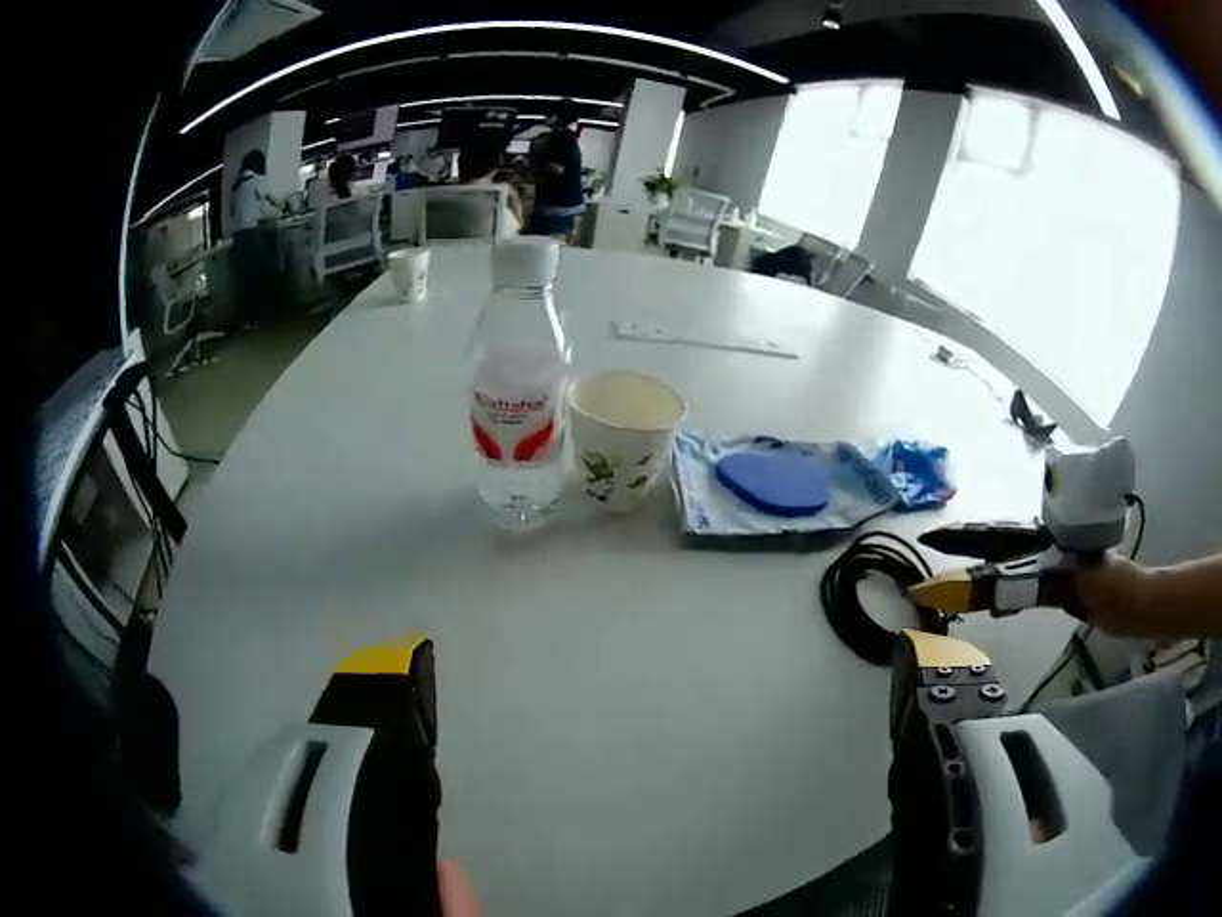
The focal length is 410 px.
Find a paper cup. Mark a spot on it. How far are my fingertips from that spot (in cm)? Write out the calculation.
Where the fingertips would meet: pixel (640, 627), depth ≈ 12.4 cm
Paper cup: pixel (646, 405), depth ≈ 27.0 cm
Forward = object depth - fingertip depth = 27.0 - 12.4 = 14.6 cm
Right of the fingertips ≈ 0.1 cm
Down from the fingertips ≈ -9.5 cm
Total distance = √(forward² + right² + down²) = √(14.6² + 0.1² + (-9.5)²) = 17.4 cm
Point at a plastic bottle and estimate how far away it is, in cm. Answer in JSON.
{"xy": [520, 358], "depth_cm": 17.8}
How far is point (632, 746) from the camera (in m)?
0.17
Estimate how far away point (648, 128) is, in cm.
369.6
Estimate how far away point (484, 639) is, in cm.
19.4
